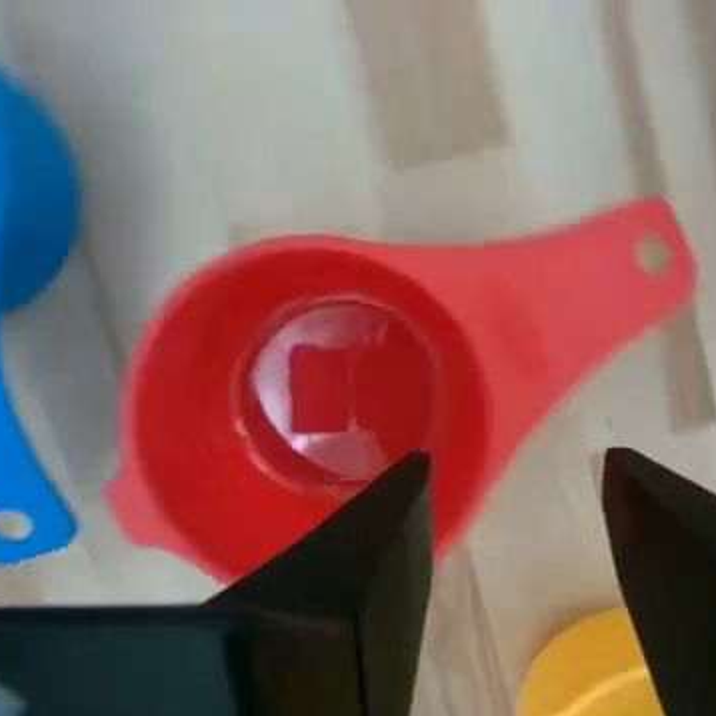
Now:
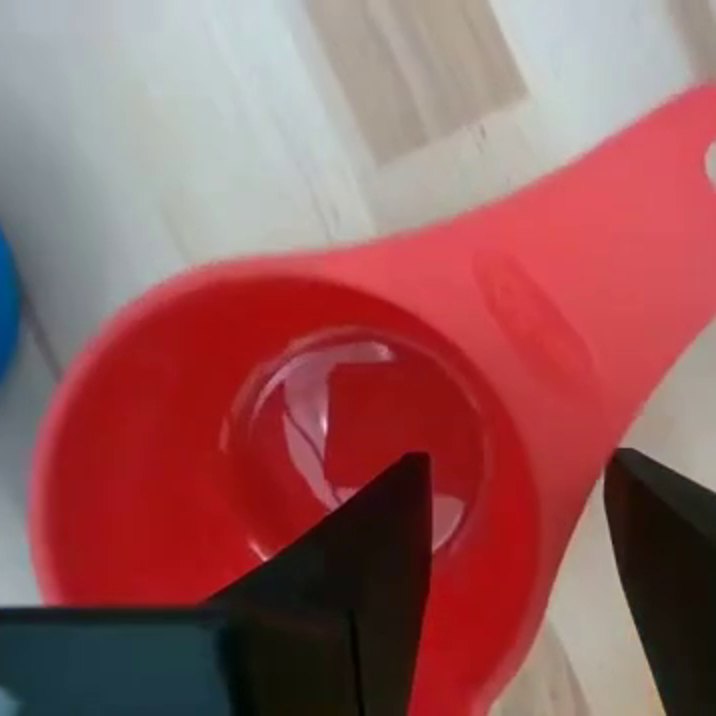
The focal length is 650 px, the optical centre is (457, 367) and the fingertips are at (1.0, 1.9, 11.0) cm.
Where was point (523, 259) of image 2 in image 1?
[517, 287]
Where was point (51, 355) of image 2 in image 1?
[91, 266]
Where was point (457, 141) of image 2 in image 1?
[454, 164]
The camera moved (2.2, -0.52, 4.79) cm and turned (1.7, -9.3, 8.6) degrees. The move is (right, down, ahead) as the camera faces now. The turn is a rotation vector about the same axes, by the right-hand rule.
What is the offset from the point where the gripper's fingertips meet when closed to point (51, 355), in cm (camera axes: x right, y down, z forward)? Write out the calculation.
In image 1: (91, 266)
Lens distortion: small
Without the rotation = (91, 266) rotated by (-1.7, 9.3, -8.6) degrees = (211, 336)
Disparity in x = 211 − 51 = 160 px
Pixels from centre = 211 − 457 = -246 px
Depth = (focal length × move right − pixels from centre × move ahead) / disparity = (650 × 2.2 − (-246) × 4.79) / 160 = (1430 − (-1178.34)) / 160 = 2608.34 / 160 = 16.3 cm
Right of the camera = (x − centre x) × depth / focal length = (51 − 457) × 16.3 / 650 = -10.2 cm
Down from the camera = (y − centre y) × depth / focal length = (355 − 367) × 16.3 / 650 = -0.3 cm
From the fingertips = (right, down, depth) − fingertips = (-10.2, -0.3, 16.3) − (1.0, 1.9, 11.0) = (-11.2, -2.2, 5.3) cm
Would closing now pinch that exact spot? no
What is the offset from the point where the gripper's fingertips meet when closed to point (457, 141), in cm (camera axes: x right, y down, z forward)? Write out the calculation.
In image 1: (454, 164)
Lens distortion: small
Without the rotation = (454, 164) rotated by (-1.7, 9.3, -8.6) degrees = (530, 178)
Disparity in x = 530 − 457 = 73 px
Pixels from centre = 530 − 457 = 73 px
Depth = (focal length × move right − pixels from centre × move ahead) / disparity = (650 × 2.2 − 73 × 4.79) / 73 = (1430 − 349.67) / 73 = 1080.33 / 73 = 14.8 cm
Right of the camera = (x − centre x) × depth / focal length = (457 − 457) × 14.8 / 650 = 0.0 cm
Down from the camera = (y − centre y) × depth / focal length = (141 − 367) × 14.8 / 650 = -5.1 cm
From the fingertips = (right, down, depth) − fingertips = (0.0, -5.1, 14.8) − (1.0, 1.9, 11.0) = (-1.0, -7.0, 3.8) cm
Would closing now pinch that exact spot? no
